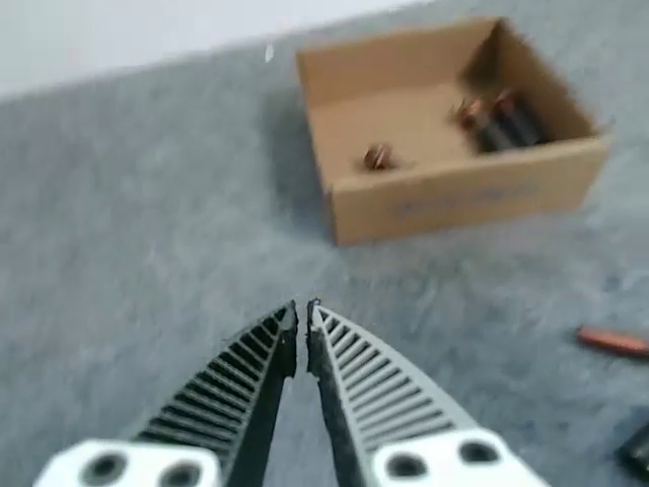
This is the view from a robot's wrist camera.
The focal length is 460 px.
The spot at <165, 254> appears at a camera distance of 29.2 cm.
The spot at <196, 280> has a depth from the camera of 27.7 cm.
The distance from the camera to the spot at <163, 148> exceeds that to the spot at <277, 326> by 24.1 cm.
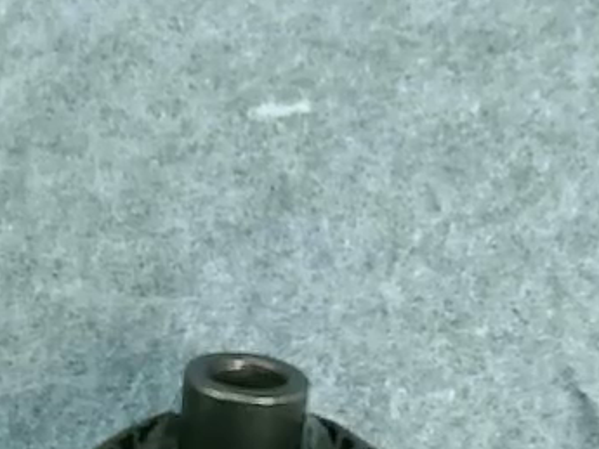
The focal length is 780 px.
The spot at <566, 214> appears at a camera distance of 15.7 cm.
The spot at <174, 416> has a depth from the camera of 12.2 cm.
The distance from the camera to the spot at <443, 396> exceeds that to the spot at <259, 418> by 4.5 cm.
